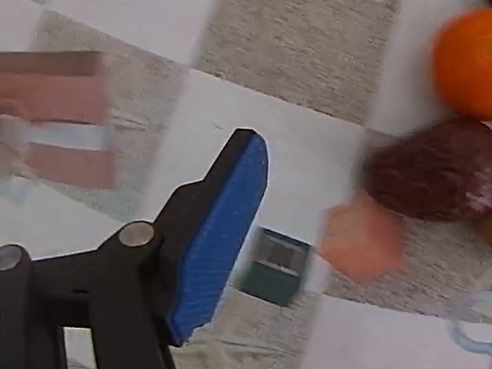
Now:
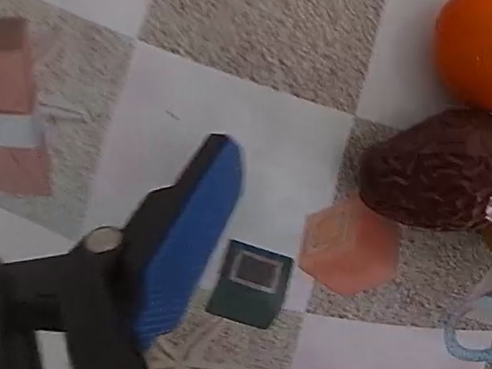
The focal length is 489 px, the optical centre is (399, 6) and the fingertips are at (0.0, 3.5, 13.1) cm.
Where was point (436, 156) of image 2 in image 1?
[425, 152]
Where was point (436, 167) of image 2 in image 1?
[425, 161]
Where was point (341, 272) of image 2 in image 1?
[354, 260]
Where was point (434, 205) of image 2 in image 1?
[424, 194]
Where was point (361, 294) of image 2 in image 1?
[371, 281]
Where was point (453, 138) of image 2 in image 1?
[439, 137]
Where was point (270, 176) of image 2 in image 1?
[294, 176]
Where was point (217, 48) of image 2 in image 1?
[253, 73]
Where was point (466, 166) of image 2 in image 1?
[449, 159]
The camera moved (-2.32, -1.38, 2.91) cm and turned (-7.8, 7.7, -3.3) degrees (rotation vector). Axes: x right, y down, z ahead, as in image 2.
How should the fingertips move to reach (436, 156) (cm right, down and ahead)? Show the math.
Same point in image 1: (425, 152)
Lens distortion: small
Corrected for the turn = (425, 152) rotated by (7.8, -7.7, 3.3) degrees = (353, 82)
Parallax in x = 353 - 436 = -83 px
Pixels from centre = 353 - 399 = -46 px
Depth = (focal length * move right - pixels from centre * move ahead) / parallax = (489 * (-2.32) - (-46) * 2.91) / (-83) = (-1134.48 - (-133.86)) / (-83) = -1000.62 / (-83) = 12.1 cm
Right of the camera: about 1.0 cm
Down from the camera: about 3.8 cm
Offset = (right, down, depth) - fingertips = (1.0, 3.8, 12.1) - (0.0, 3.5, 13.1) = (1.0, 0.3, -1.0) cm
Between the fingers? yes
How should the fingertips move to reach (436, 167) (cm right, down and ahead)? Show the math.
Same point in image 1: (425, 161)
Lens distortion: small
Corrected for the turn = (425, 161) rotated by (7.8, -7.7, 3.3) degrees = (352, 90)
Parallax in x = 352 - 436 = -84 px
Pixels from centre = 352 - 399 = -47 px
Depth = (focal length * move right - pixels from centre * move ahead) / parallax = (489 * (-2.32) - (-47) * 2.91) / (-84) = (-1134.48 - (-136.77)) / (-84) = -997.71 / (-84) = 11.9 cm
Right of the camera = (x - centre x) * depth / focal length = (436 - 399) * 11.9 / 489 = 0.9 cm
Down from the camera = (y - centre y) * depth / focal length = (167 - 6) * 11.9 / 489 = 3.9 cm
Offset = (right, down, depth) - fingertips = (0.9, 3.9, 11.9) - (0.0, 3.5, 13.1) = (0.9, 0.4, -1.2) cm
Between the fingers? yes
